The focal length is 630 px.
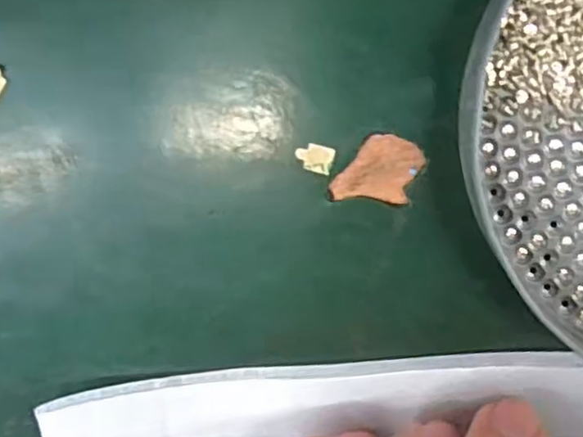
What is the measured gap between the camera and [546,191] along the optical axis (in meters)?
0.13

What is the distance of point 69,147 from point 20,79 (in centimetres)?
1.9

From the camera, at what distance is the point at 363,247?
148 millimetres

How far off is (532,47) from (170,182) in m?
0.09

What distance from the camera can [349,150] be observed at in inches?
5.61

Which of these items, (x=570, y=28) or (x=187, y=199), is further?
(x=187, y=199)

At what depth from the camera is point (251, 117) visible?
143mm

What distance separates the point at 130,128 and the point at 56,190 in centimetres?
2.3

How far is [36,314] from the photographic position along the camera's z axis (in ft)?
0.52

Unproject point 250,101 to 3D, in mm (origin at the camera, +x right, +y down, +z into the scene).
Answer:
(-9, -27, 142)

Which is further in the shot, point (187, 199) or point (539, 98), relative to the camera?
point (187, 199)

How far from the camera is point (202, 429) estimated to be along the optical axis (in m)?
0.16

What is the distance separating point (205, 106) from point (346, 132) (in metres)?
0.03

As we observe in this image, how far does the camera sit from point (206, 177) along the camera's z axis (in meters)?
0.15

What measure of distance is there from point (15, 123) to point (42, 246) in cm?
2.9

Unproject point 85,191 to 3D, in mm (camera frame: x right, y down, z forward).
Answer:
(-47, -7, 151)

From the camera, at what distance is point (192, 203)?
0.490ft

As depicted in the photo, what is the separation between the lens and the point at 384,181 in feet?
0.48

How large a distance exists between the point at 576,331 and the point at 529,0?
0.07 meters

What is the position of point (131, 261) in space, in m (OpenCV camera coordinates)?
(-0.037, 0.009, 0.153)

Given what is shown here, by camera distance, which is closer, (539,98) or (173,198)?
(539,98)
